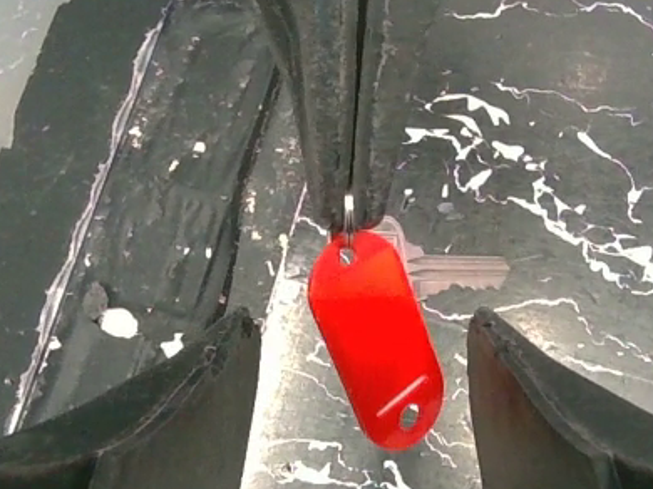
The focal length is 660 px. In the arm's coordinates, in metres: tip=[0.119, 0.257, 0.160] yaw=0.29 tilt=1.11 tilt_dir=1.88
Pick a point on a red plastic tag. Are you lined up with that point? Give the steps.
Red plastic tag: pixel (375, 340)
Where the gripper would land if it went straight down: (361, 323)
Error right in the picture ~ 0.005 m
Error up in the picture ~ -0.006 m
Picture right, in the arm's axes = (cos(yaw), sin(yaw)) = (cos(0.29), sin(0.29)) = (0.958, 0.286)
Picture up, in the arm's axes = (-sin(yaw), cos(yaw)) = (-0.286, 0.958)
Move = error right * picture right + error up * picture up = 0.005 * (0.958, 0.286) + (-0.006) * (-0.286, 0.958) = (0.007, -0.004) m
New position = tip + move = (0.119, 0.257) + (0.007, -0.004) = (0.126, 0.253) m
Length of the move = sqrt(0.007**2 + (-0.004)**2) = 0.008 m
Lined up (within 0.02 m)? 0.008 < 0.02, so yes
